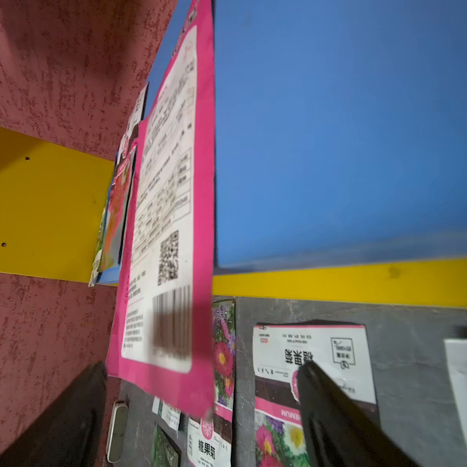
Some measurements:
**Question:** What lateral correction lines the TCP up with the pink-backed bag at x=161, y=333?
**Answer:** Around 1.3 cm to the left.

